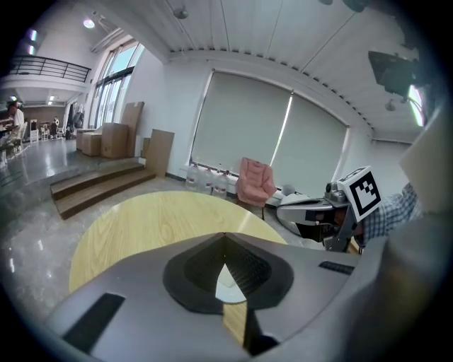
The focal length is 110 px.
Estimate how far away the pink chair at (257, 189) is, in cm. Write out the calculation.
Actual size ≈ 56.2 cm
Endpoints: (237, 180), (271, 195)
Apparent size = √((271 − 237)² + (195 − 180)²) = 37 px
Distance = focal length × actual size ÷ apparent size = 110 × 56.2 ÷ 37 = 167.1 cm
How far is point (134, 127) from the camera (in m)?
1.674
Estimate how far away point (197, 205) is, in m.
0.393
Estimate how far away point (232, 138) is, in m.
1.957
